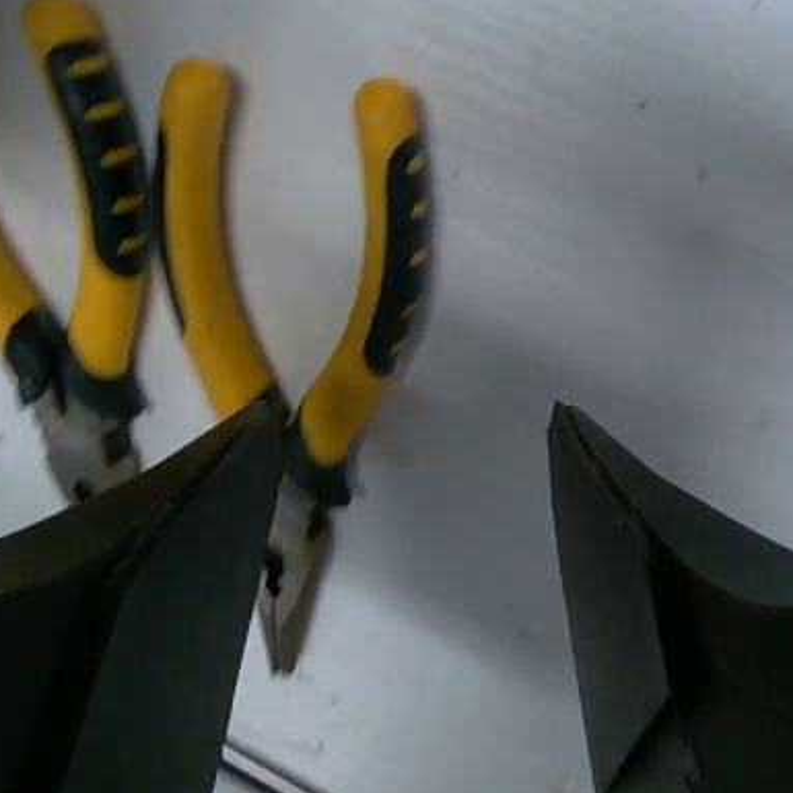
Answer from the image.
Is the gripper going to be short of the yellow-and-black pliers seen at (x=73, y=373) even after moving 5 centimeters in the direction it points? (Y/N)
N
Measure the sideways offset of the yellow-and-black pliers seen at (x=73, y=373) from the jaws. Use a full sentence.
To line the gripper up with the yellow-and-black pliers seen at (x=73, y=373), it needs to move 8.4 centimeters left.
